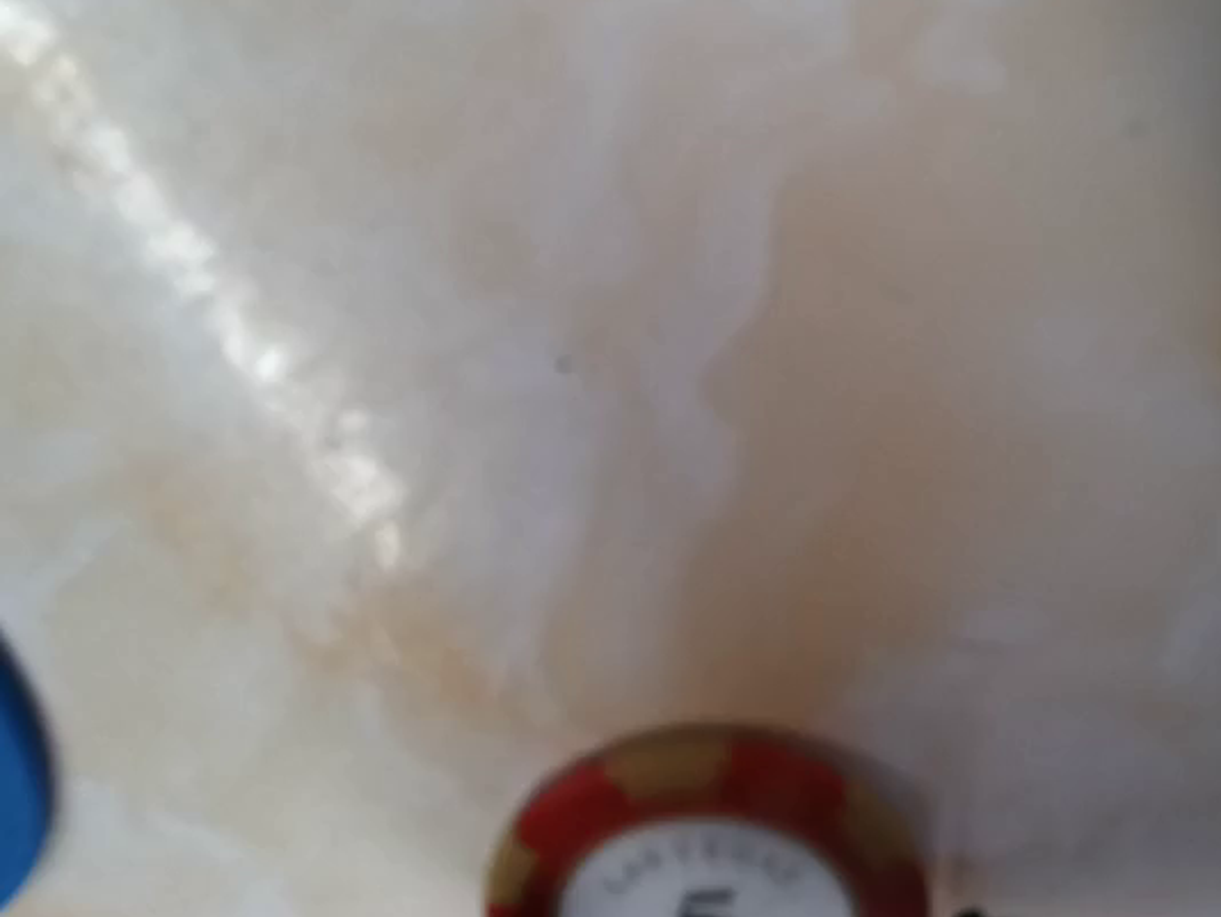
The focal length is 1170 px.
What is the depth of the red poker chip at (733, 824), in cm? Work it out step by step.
Real size ≈ 3.4 cm
Endpoints: (513, 824), (904, 824)
Apparent size = 904 - 513 = 391 px
Depth = focal length * real size / apparent size = 1170 * 3.4 / 391 = 10.2 cm
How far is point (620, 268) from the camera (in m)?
0.082
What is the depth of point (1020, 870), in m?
0.100
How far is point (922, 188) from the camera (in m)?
0.081
